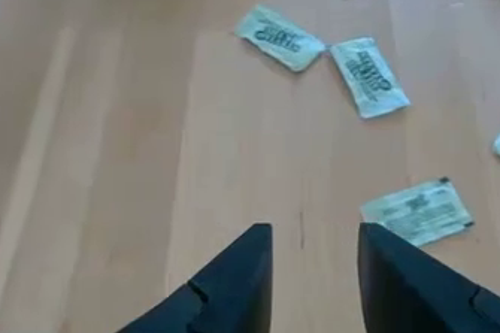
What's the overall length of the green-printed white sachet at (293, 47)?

60 millimetres

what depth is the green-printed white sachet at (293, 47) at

334 millimetres

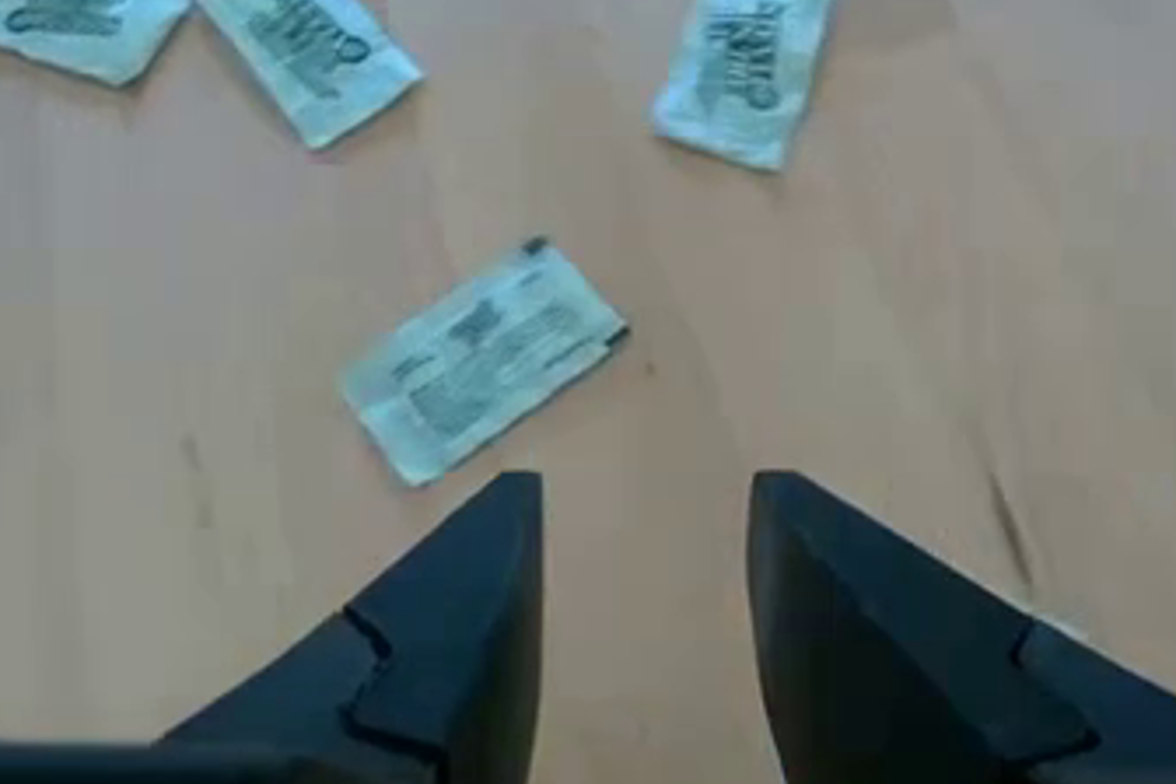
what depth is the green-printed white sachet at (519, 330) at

258 millimetres

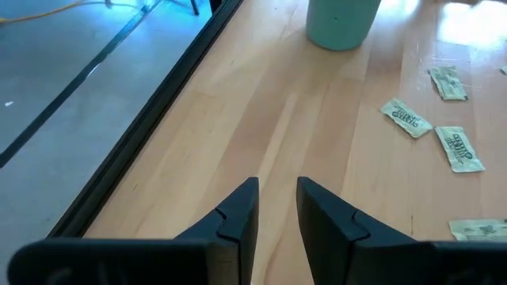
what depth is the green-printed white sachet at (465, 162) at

291 millimetres

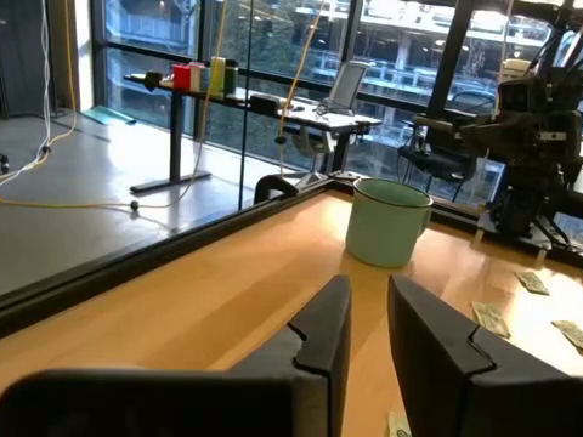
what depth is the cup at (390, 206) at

501 millimetres

